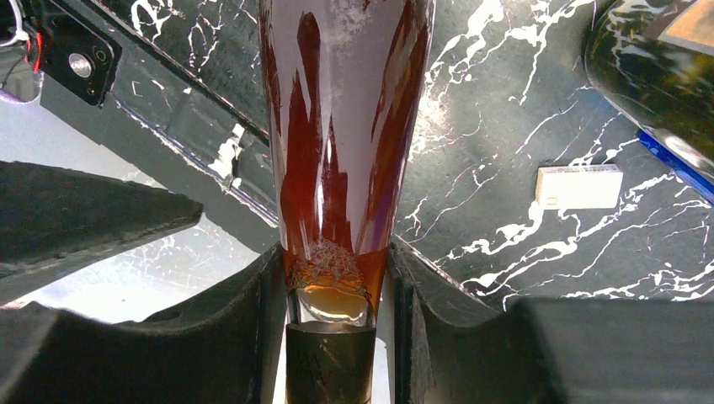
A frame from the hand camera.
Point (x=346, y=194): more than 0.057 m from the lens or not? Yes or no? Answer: Yes.
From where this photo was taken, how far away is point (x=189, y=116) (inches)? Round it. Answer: 13 in.
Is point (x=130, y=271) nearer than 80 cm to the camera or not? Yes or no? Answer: Yes.
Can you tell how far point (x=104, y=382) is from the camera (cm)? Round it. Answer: 4 cm.
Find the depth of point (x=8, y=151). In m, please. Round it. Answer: 0.40 m.
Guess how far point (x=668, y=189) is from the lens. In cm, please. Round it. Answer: 28 cm.
